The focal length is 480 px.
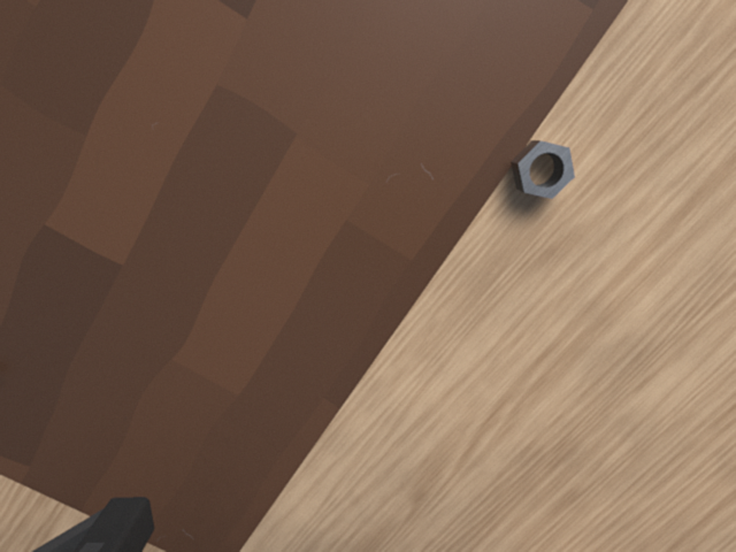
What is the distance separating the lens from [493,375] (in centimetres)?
21.5

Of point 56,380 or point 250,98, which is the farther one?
point 56,380

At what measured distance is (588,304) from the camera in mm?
205

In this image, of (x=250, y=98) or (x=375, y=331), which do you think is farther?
(x=375, y=331)

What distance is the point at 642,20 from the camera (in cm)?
17.4

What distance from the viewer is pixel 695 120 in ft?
0.603

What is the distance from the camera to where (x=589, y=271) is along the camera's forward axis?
0.201 metres

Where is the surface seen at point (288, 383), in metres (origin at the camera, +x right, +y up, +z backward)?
(-0.036, -0.048, -0.215)

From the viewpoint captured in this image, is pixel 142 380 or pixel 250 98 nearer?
pixel 250 98

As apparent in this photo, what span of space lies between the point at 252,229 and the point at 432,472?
0.462ft

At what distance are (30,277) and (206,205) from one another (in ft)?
0.268

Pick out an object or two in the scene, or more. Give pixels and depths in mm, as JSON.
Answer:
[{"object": "nut", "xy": [558, 174], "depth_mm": 183}]

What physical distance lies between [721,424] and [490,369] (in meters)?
0.113

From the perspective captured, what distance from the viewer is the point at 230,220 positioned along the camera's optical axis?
19.4 cm

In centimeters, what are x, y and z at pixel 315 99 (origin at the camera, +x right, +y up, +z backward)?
(-2.0, 6.6, -18.1)

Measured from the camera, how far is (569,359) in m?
0.213

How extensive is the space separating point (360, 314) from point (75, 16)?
0.502 feet

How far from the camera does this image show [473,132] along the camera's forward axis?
18.4 centimetres
